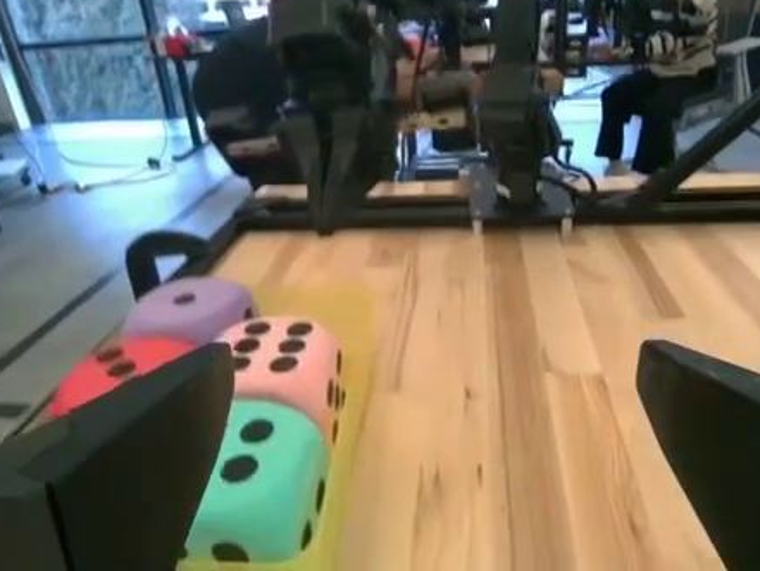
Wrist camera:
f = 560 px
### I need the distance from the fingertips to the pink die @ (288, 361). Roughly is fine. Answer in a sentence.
Distance from the claw tips to the pink die @ (288, 361) is estimated at 9 inches.

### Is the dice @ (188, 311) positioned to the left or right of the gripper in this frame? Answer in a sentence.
With the gripper as reference, the dice @ (188, 311) sits to the left.

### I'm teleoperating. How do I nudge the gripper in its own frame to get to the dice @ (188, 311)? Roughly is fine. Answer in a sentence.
The TCP reaches the dice @ (188, 311) after a tool-frame translation of 6 inches to the left, 4 inches down and 11 inches forward.

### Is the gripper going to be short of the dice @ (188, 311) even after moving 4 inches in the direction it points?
Yep.

